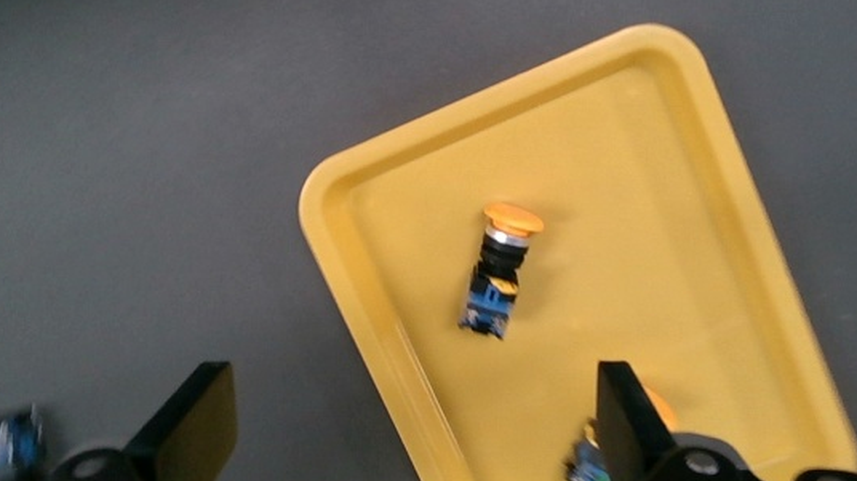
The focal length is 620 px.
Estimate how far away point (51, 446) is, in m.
0.457
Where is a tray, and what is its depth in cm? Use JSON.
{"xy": [362, 307], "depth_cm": 39.4}
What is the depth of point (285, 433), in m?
0.443
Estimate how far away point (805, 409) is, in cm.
40.0
